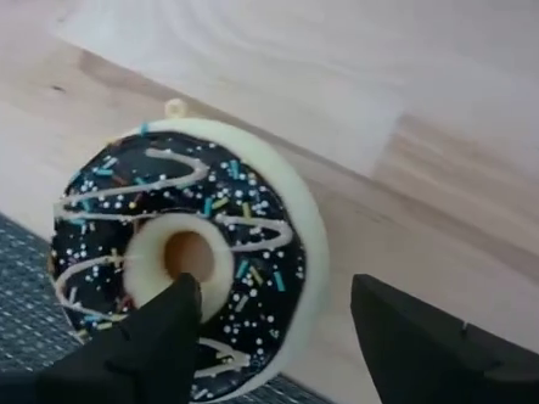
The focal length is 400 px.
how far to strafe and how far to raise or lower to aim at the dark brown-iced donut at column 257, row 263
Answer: 0.7 cm to the left and 1.1 cm up
